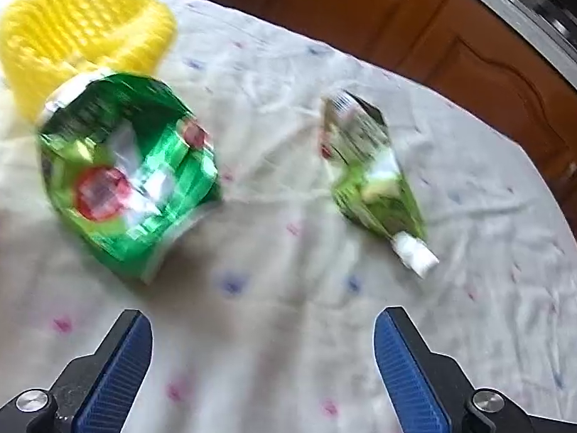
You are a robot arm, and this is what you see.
Suppose the yellow cup and the white cap at 415,254 swapped positions. From the camera's view, which side of the white cap at 415,254 would the yellow cup sit on, left or right?
A) right
B) left
Answer: A)
For someone standing behind the camera and looking the same way, is the yellow cup to their left or right?
A) right
B) left
Answer: B)
